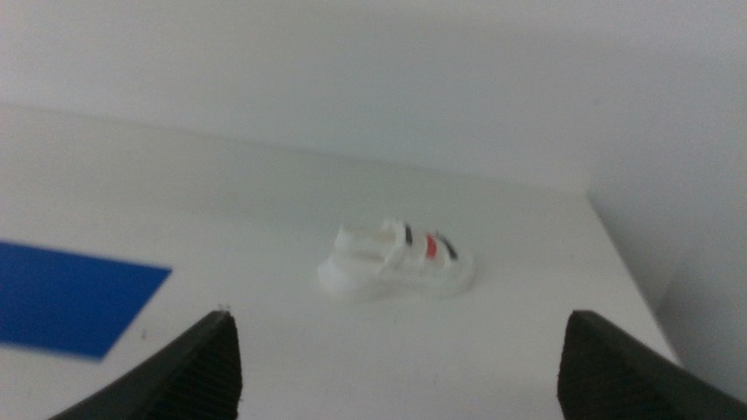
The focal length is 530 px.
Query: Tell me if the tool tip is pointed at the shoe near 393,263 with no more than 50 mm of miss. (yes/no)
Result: No
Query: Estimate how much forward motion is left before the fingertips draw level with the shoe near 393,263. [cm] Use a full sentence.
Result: The forward offset of the shoe near 393,263 from the gripper's fingertips along the approach axis is 27.7 cm.
